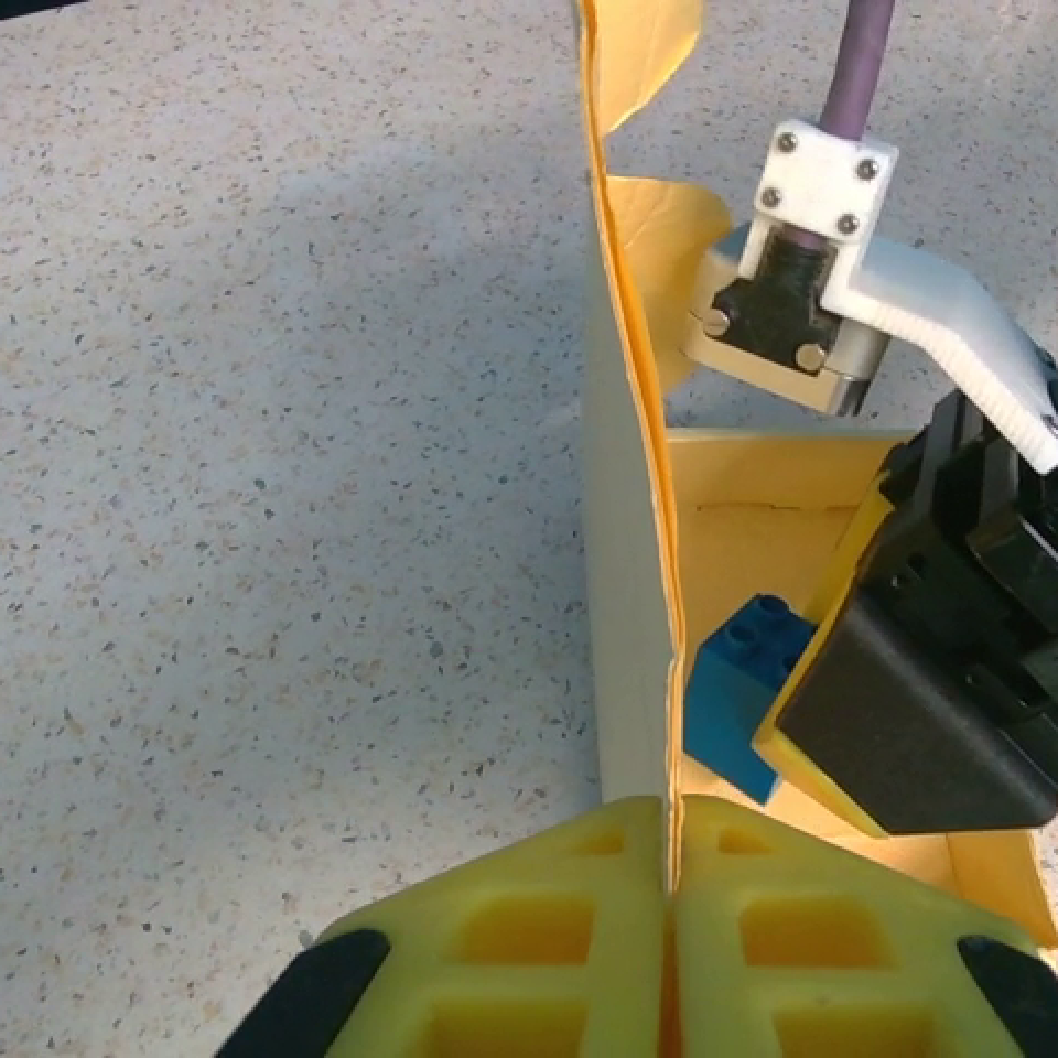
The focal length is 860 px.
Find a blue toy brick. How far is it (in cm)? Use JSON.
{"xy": [743, 662], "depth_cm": 21.4}
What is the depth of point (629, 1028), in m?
0.053
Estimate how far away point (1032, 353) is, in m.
0.167
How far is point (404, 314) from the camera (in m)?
0.320
